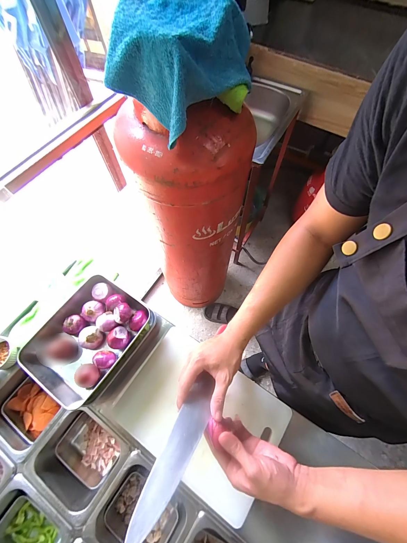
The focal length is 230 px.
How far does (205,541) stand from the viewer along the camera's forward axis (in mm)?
502

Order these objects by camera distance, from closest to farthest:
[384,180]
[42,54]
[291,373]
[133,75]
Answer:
[384,180] → [133,75] → [291,373] → [42,54]

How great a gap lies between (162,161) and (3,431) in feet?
2.329

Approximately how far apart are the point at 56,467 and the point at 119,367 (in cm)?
26.0

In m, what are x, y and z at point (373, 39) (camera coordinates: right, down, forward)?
(0.856, -1.163, 1.152)

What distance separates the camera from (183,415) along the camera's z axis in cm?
37.5

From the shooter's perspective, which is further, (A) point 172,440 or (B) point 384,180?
(A) point 172,440

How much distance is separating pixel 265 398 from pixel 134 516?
35.6cm

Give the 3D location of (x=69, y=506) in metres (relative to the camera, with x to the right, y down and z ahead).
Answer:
(-0.273, 0.478, 0.467)

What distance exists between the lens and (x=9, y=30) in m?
1.262

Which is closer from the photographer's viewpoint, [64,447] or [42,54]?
[64,447]

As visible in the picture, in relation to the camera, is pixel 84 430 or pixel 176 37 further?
pixel 84 430

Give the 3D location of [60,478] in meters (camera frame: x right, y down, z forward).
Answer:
(-0.313, 0.452, 0.501)

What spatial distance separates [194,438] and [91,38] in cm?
214.8

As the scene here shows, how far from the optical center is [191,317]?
1.428 metres

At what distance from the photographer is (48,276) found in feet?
3.746

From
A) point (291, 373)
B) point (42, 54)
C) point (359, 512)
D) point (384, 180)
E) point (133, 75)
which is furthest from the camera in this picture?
point (42, 54)

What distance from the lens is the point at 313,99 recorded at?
0.983 meters

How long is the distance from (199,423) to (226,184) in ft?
1.630

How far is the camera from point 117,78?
1.294ft

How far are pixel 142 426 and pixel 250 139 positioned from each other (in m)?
0.706

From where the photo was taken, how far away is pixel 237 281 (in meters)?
1.535

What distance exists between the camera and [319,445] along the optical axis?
20.03 inches
